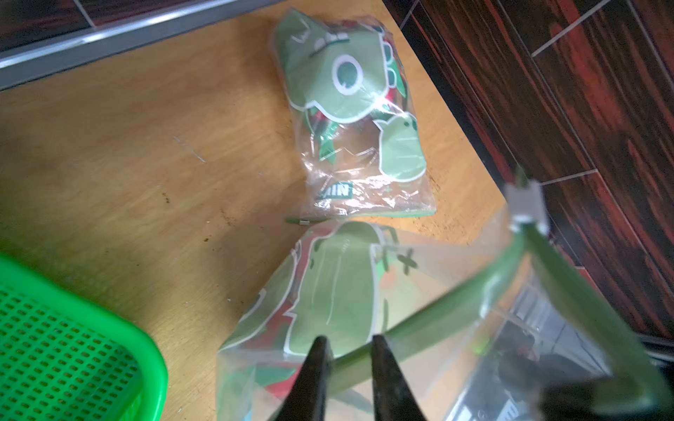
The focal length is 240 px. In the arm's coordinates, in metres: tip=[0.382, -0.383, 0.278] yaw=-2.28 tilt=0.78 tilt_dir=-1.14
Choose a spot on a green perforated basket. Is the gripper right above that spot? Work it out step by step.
Green perforated basket: pixel (66, 346)
Where the gripper would land: (273, 292)
Offset right in the picture ≈ -0.205 m
Offset up in the picture ≈ -0.041 m
Picture right, in the arm's axes = (cos(yaw), sin(yaw)) = (cos(-2.28), sin(-2.28)) = (-0.651, -0.759)
Picture up, in the arm's axes = (-sin(yaw), cos(yaw)) = (0.759, -0.651)
Move = offset right * picture right + offset up * picture up = -0.205 * (-0.651, -0.759) + (-0.041) * (0.759, -0.651) = (0.102, 0.182) m
New position = tip + move = (0.382, -0.383) + (0.102, 0.182) = (0.484, -0.201) m
Length of the move = sqrt(0.102^2 + 0.182^2) = 0.209 m
Lined up (within 0.02 m)? 0.209 >= 0.02, so no
